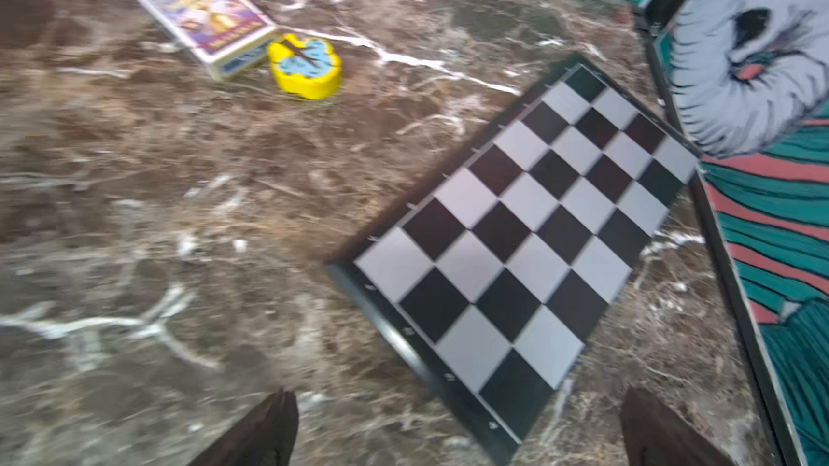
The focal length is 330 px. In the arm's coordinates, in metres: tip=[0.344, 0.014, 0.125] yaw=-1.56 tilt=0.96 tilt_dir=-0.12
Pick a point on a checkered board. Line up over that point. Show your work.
Checkered board: pixel (521, 251)
Spot straight below the gripper: (419, 408)
Gap right in the image ≈ 0.059 m
Gap up in the image ≈ 0.084 m
Image right, in the arm's axes = (cos(yaw), sin(yaw)) = (cos(-1.56), sin(-1.56)) = (0.011, -1.000)
Image up, in the arm's axes = (-sin(yaw), cos(yaw)) = (1.000, 0.011)
Move = gap right × image right + gap up × image up = 0.059 × (0.011, -1.000) + 0.084 × (1.000, 0.011) = (0.085, -0.058) m
Goal = tip + move = (0.344, 0.014) + (0.085, -0.058) = (0.429, -0.044) m
Distance to move = √(0.085² + (-0.058)²) = 0.103 m
Lined up before moving (within 0.02 m)? 0.103 ≥ 0.02, so no
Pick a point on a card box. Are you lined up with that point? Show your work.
Card box: pixel (209, 16)
Spot straight below the gripper: (419, 408)
Gap right in the image ≈ -0.181 m
Gap up in the image ≈ 0.250 m
Image right, in the arm's axes = (cos(yaw), sin(yaw)) = (cos(-1.56), sin(-1.56)) = (0.011, -1.000)
Image up, in the arm's axes = (-sin(yaw), cos(yaw)) = (1.000, 0.011)
Move = gap right × image right + gap up × image up = -0.181 × (0.011, -1.000) + 0.250 × (1.000, 0.011) = (0.248, 0.184) m
Goal = tip + move = (0.344, 0.014) + (0.248, 0.184) = (0.592, 0.198) m
Distance to move = √(0.248² + 0.184²) = 0.309 m
Lined up (within 0.02 m)? 0.309 ≥ 0.02, so no
